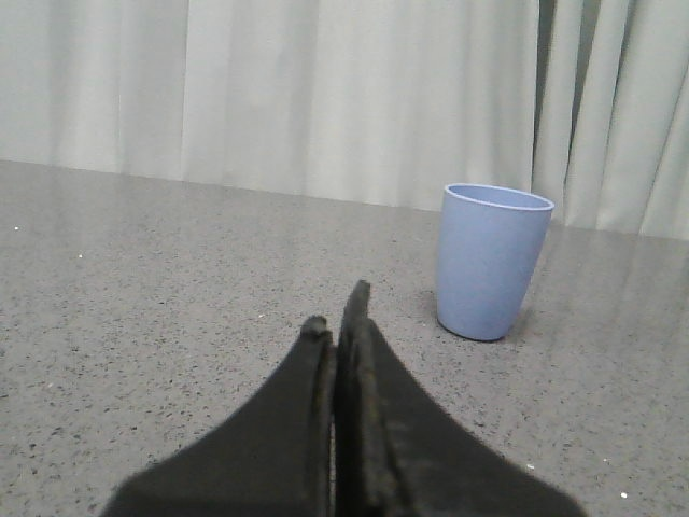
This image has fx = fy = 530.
Out of the spot at pixel 82,383 and the spot at pixel 408,267, the one further from the camera is the spot at pixel 408,267.
Looking through the camera, the spot at pixel 394,475 is about 65 mm away.
The distance between the lens and the spot at pixel 531,30 is 720 mm.
The camera depth at the spot at pixel 239,255 is 513 mm.
The distance separating the spot at pixel 531,92 and the spot at pixel 394,475 is roughly 757 mm.
